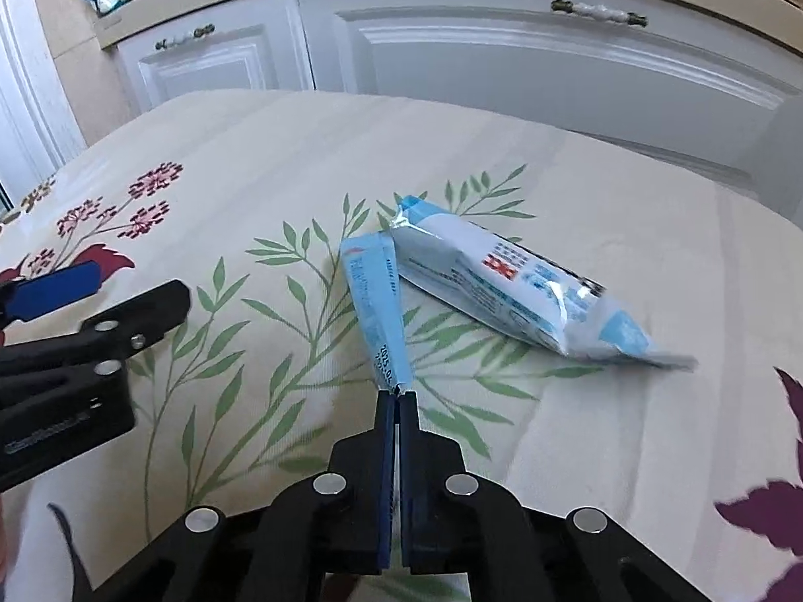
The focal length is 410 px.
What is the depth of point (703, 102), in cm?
37.7
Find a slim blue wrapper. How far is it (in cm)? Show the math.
Position in the image: (376, 300)
Endpoints: (356, 316), (402, 309)
Span in the image = sqrt((402 - 356)^2 + (316 - 309)^2) = 47 px
Physical span ≈ 1.6 cm
Distance from the camera = focal length * physical span / span in the image = 410 * 1.6 / 47 = 14.0 cm
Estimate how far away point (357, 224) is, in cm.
21.1
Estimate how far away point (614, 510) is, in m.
0.105
